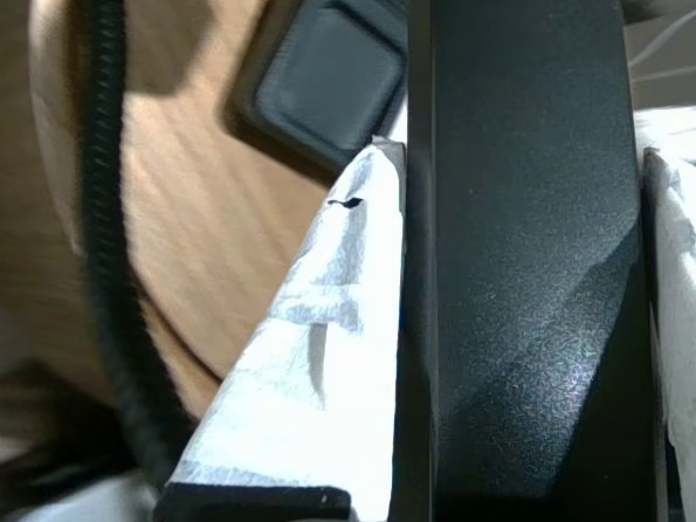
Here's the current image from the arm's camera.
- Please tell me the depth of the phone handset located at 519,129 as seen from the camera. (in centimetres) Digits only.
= 10.4
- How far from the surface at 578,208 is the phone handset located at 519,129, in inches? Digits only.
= 0.6
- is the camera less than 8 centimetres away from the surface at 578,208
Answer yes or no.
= No
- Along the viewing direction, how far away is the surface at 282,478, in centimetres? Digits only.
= 6.9
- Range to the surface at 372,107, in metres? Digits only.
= 0.346
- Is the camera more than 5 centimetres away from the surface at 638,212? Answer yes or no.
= Yes
